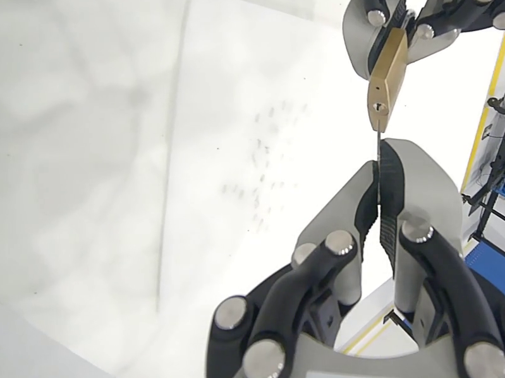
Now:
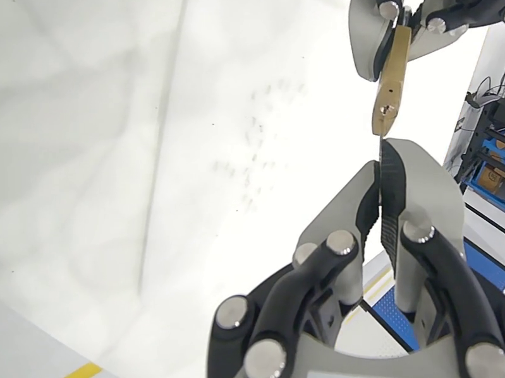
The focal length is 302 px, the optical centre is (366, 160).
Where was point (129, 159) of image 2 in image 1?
[140, 185]
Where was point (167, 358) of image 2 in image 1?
[188, 374]
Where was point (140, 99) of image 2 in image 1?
[147, 128]
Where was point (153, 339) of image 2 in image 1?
[173, 356]
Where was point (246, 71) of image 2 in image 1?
[249, 95]
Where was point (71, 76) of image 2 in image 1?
[80, 109]
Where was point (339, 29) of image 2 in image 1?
[340, 47]
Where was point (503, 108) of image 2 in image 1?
out of view
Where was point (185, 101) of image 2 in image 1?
[190, 127]
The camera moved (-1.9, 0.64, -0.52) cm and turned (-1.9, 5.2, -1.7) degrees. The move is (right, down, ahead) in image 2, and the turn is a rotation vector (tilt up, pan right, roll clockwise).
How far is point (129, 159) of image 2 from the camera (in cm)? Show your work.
In image 1: (140, 185)
Lens distortion: too large to triangulate
Depth ≈ 20.0 cm
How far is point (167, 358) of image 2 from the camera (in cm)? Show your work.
In image 1: (188, 374)
Lens distortion: too large to triangulate
Depth ≈ 35.3 cm
